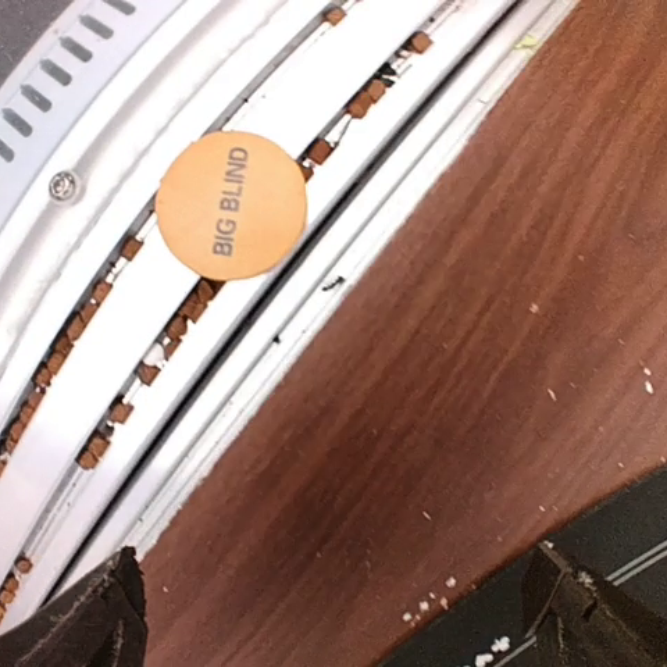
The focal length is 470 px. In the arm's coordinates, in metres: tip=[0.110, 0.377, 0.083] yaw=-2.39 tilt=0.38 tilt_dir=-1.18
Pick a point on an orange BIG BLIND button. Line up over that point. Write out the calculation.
Orange BIG BLIND button: pixel (231, 202)
Spot straight below the gripper: (312, 477)
Error right in the image ≈ -0.024 m
Error up in the image ≈ 0.092 m
Image right, in the arm's axes = (cos(yaw), sin(yaw)) = (cos(-2.39), sin(-2.39)) = (-0.731, -0.683)
Image up, in the arm's axes = (-sin(yaw), cos(yaw)) = (0.683, -0.731)
Move = error right * image right + error up * image up = -0.024 * (-0.731, -0.683) + 0.092 * (0.683, -0.731) = (0.080, -0.051) m
Goal = tip + move = (0.110, 0.377) + (0.080, -0.051) = (0.190, 0.326) m
Length of the move = sqrt(0.080^2 + (-0.051)^2) = 0.095 m
Lined up before moving (within 0.02 m)? 0.095 >= 0.02, so no
